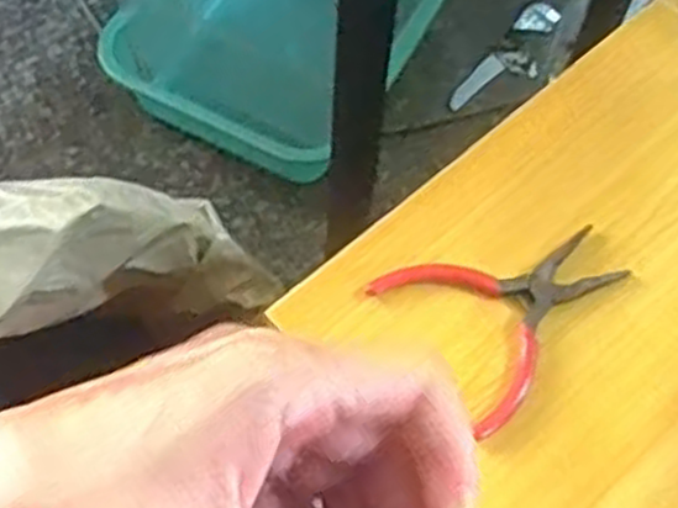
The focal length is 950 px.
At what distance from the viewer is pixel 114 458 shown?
0.201m

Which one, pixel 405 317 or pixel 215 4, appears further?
pixel 215 4

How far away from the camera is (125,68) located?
104.2 centimetres

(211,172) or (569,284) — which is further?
(211,172)

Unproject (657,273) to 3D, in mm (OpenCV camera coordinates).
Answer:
(153, 9, 465)

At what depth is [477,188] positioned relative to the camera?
0.481m

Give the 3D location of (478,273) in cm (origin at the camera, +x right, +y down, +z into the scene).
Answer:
(6.6, 0.9, 45.5)

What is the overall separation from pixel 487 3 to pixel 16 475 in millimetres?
1127

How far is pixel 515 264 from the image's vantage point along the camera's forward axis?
0.463 metres

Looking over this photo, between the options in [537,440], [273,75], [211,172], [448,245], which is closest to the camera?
[537,440]

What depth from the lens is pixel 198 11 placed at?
1.110 meters

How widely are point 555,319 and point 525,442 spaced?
0.203 ft

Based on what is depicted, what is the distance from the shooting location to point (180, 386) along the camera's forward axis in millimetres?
210

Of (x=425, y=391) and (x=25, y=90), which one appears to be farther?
(x=25, y=90)

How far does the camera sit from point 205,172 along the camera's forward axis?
3.499 feet

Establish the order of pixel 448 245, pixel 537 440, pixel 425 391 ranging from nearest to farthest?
1. pixel 425 391
2. pixel 537 440
3. pixel 448 245

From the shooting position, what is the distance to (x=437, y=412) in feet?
0.744

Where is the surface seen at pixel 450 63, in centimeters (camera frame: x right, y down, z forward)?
(13.1, -22.6, 113.4)

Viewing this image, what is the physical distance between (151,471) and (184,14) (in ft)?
3.127

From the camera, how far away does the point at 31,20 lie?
3.746ft

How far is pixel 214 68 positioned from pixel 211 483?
982 millimetres

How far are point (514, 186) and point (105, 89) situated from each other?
29.37 inches

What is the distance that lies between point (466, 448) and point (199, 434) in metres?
0.064
